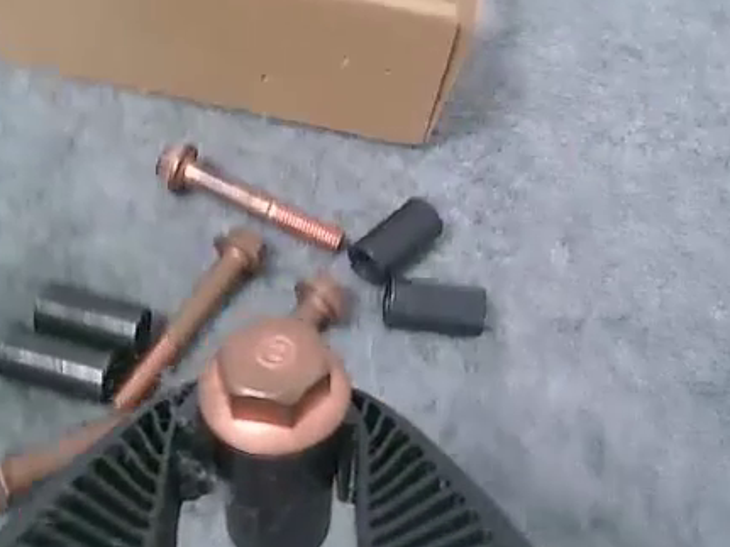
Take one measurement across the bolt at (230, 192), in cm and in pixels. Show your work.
Real size: about 7.4 cm
Edge pixels: (161, 157), (340, 247)
Size in pixels = sqrt((340 - 161)^2 + (247 - 157)^2) = 200 px
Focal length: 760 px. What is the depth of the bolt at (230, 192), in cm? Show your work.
Distance = focal length * real size / size in pixels = 760 * 7.4 / 200 = 28.1 cm
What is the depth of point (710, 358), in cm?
27.8
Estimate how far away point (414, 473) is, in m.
0.10
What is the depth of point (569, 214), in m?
0.31
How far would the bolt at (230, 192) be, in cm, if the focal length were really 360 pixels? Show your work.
Distance = focal length * real size / size in pixels = 360 * 7.4 / 200 = 13.3 cm
